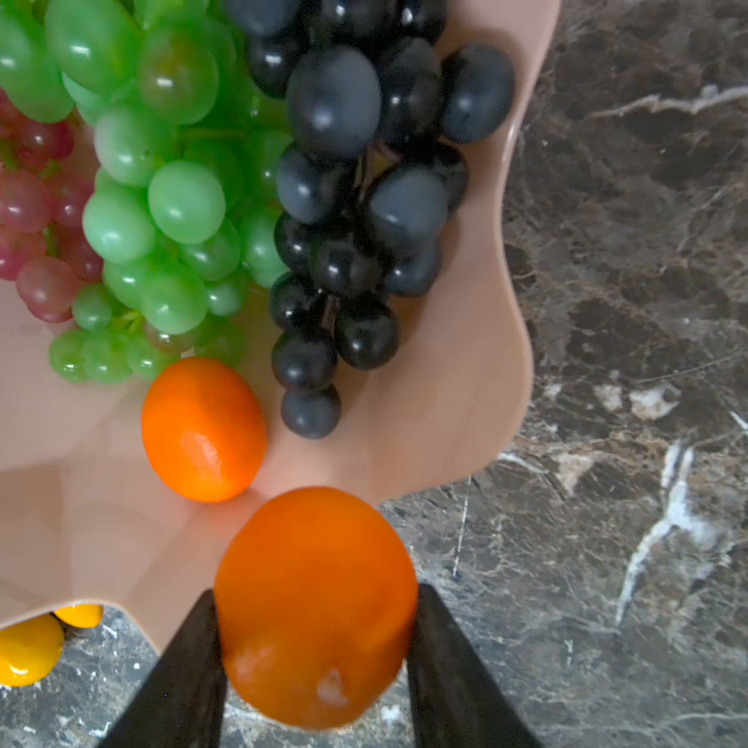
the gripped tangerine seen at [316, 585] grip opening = 0.04 m.
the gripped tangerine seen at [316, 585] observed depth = 0.08 m.
